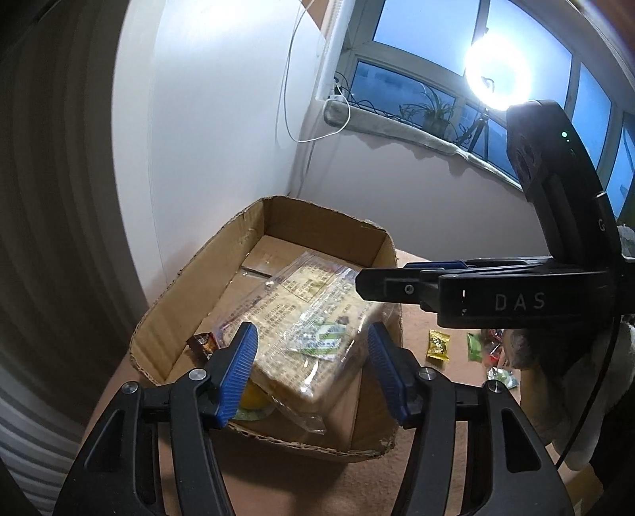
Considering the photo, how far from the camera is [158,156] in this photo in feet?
0.517

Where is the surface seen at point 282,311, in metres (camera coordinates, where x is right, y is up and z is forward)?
(-0.020, -0.032, 0.160)

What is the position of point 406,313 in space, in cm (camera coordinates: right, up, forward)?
(11.4, -6.2, 27.9)

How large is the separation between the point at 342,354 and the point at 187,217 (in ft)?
0.694

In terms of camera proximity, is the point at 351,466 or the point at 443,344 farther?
the point at 443,344

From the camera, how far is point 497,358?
0.737 ft

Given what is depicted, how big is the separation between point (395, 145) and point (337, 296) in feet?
2.127

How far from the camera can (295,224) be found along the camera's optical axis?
0.319m

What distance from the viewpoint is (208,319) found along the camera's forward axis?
209 millimetres

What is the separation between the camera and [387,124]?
0.612 meters

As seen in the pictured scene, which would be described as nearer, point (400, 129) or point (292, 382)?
point (292, 382)

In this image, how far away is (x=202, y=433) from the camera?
0.160 feet

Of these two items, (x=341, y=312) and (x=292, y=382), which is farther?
(x=341, y=312)

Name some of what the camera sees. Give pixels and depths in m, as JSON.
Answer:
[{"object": "cardboard box", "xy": [278, 222], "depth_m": 0.322}]

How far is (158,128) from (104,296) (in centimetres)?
19.9

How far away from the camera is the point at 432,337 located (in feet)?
0.831

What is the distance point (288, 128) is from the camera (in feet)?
1.644

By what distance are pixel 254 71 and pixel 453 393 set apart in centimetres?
36.8
